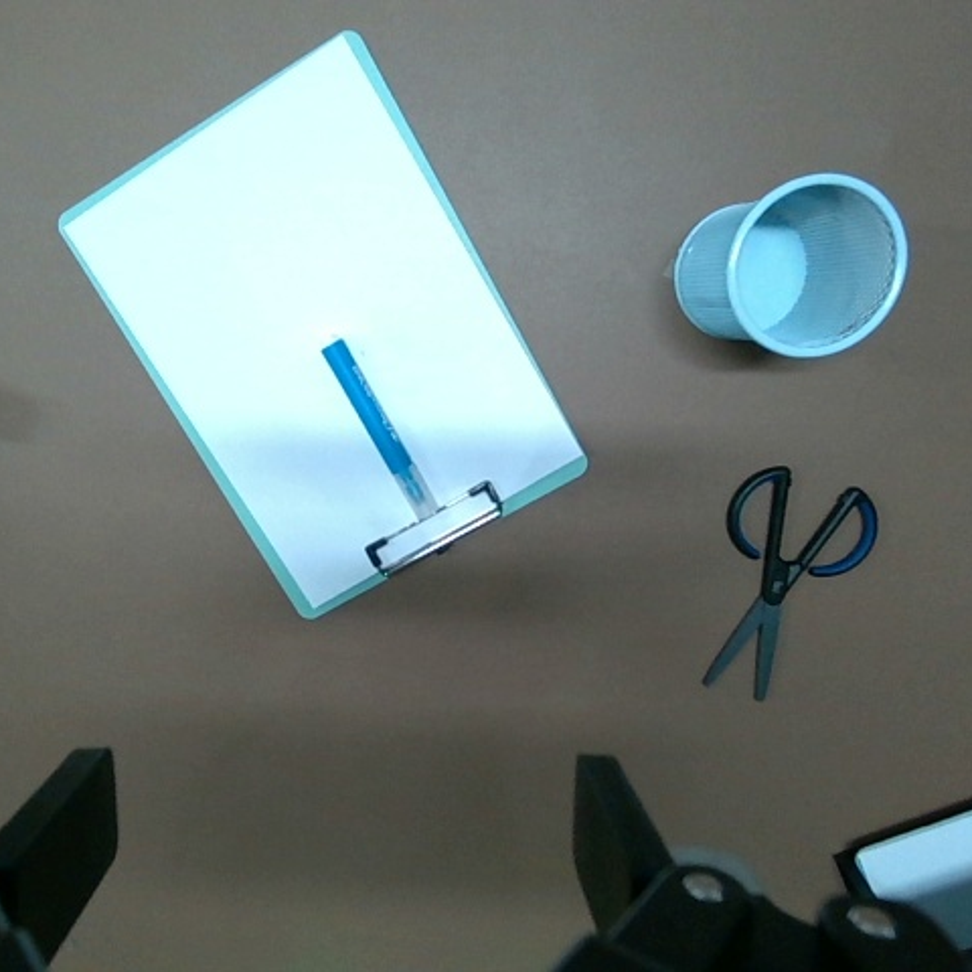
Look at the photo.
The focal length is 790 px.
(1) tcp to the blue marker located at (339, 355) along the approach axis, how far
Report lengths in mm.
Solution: 345
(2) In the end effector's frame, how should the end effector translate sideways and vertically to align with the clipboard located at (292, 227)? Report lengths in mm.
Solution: left 56, up 185
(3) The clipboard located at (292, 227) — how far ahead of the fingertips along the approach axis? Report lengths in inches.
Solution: 13.8
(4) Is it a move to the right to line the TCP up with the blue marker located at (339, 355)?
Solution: no
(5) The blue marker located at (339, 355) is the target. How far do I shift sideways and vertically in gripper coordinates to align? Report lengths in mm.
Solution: left 27, up 105
